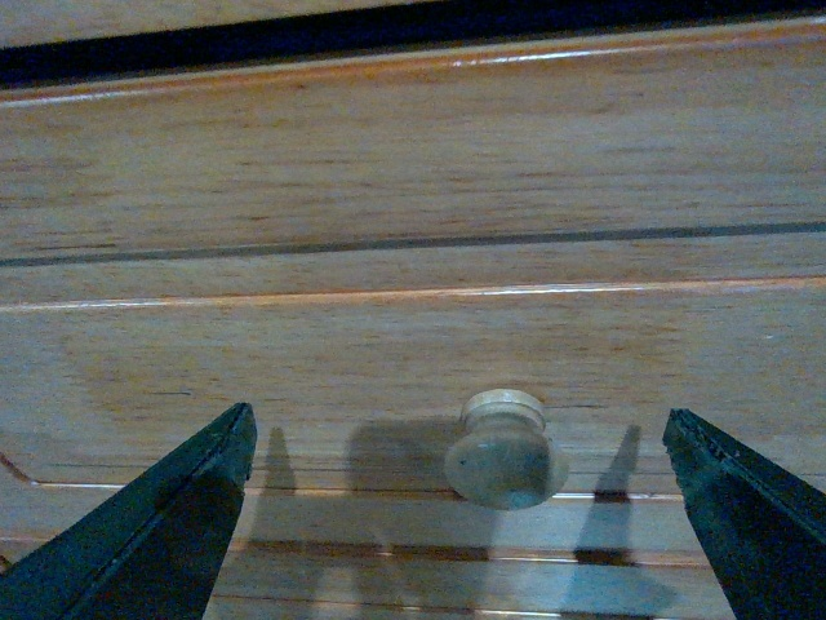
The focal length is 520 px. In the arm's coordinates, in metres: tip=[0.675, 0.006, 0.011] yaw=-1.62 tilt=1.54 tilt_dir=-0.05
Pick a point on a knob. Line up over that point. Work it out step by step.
Knob: at (505, 456)
Where the gripper would land: (457, 425)
Offset right in the picture: about 0.009 m
Offset up in the picture: about 0.000 m
Picture right, in the arm's axes = (cos(yaw), sin(yaw)) = (cos(-1.62), sin(-1.62)) = (-0.049, -0.999)
Picture up, in the arm's axes = (-sin(yaw), cos(yaw)) = (0.999, -0.049)
Move = offset right * picture right + offset up * picture up = 0.009 * (-0.049, -0.999) + 0.000 * (0.999, -0.049) = (0.000, -0.009) m
Goal = tip + move = (0.675, 0.006) + (0.000, -0.009) = (0.675, -0.003) m
Distance to move = sqrt(0.000^2 + (-0.009)^2) = 0.009 m
Lined up before moving (within 0.02 m)? 0.009 < 0.02, so yes
